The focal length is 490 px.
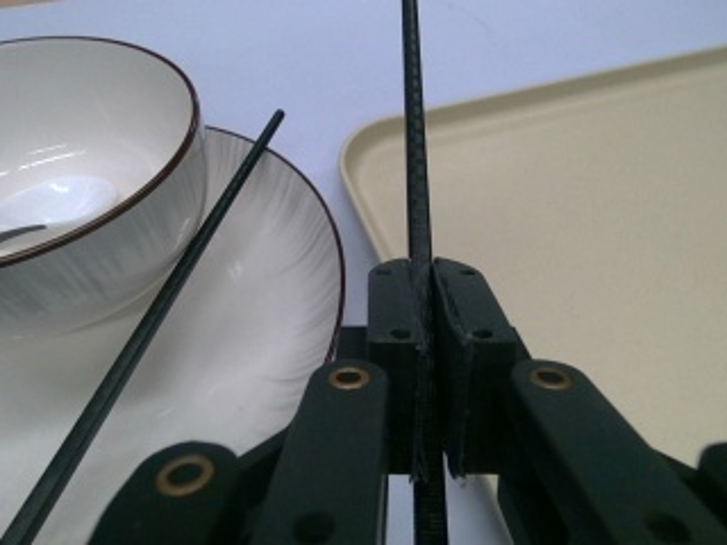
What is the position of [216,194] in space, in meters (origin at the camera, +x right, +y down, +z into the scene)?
(-0.064, -0.034, 0.215)

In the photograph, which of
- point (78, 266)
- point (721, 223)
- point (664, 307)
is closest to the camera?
point (78, 266)

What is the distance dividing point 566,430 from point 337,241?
0.123m

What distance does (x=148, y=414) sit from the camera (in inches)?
6.49

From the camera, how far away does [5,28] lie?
328mm

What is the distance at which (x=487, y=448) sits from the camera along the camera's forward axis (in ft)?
0.260

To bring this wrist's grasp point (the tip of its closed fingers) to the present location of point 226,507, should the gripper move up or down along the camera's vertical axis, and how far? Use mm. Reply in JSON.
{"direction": "down", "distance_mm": 18}

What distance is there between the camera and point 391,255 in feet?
0.685

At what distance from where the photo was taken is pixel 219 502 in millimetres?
52

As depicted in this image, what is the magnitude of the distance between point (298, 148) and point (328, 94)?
50 millimetres

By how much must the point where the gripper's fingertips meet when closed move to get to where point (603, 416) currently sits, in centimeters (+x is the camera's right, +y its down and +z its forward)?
(2.0, 1.1, -5.0)

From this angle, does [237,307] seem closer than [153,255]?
No

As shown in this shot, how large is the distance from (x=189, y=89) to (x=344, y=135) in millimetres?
108

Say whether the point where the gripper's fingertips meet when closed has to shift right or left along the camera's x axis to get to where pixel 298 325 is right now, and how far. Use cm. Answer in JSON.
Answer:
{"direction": "left", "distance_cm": 3.4}

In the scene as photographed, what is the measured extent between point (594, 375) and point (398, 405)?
0.411 feet

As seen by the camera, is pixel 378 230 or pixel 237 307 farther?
pixel 378 230

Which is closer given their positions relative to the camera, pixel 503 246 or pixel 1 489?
pixel 1 489

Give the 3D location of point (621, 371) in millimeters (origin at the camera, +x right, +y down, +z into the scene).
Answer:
(94, 36, 177)

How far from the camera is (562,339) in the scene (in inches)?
7.29

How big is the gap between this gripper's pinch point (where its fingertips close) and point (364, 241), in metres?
0.105

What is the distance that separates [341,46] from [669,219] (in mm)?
215

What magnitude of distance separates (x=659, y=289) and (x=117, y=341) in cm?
21.3

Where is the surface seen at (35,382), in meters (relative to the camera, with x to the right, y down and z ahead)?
(-0.114, 0.038, 0.171)

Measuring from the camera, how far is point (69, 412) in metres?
0.165

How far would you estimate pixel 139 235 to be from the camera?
0.138 meters

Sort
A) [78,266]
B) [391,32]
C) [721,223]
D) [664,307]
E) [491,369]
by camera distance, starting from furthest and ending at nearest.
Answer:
[391,32], [721,223], [664,307], [78,266], [491,369]

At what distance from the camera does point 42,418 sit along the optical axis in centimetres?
16.4
